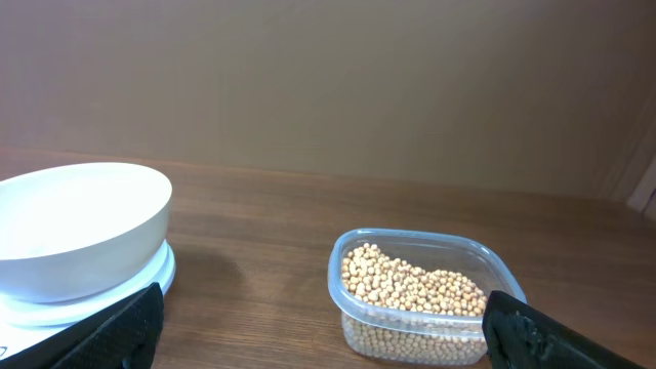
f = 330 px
Input: Would lining up on the white bowl located at (85, 210) mean heading right? Answer yes or no.
Output: No.
Input: find the forward offset of the white bowl located at (85, 210) from the fingertips along the tool axis
Output: About 24.4 cm.
Input: How far laterally do the gripper fingers have to travel to be aligned with the scale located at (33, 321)?
Output: Left 22.9 cm.
Input: Robot, how far up or down in your own frame do you need to shift to line up with the scale?
Output: Down 13.4 cm.
Input: Along the gripper's pointing direction, how far is the fingertip plane from the scale?
Output: About 11.7 cm.
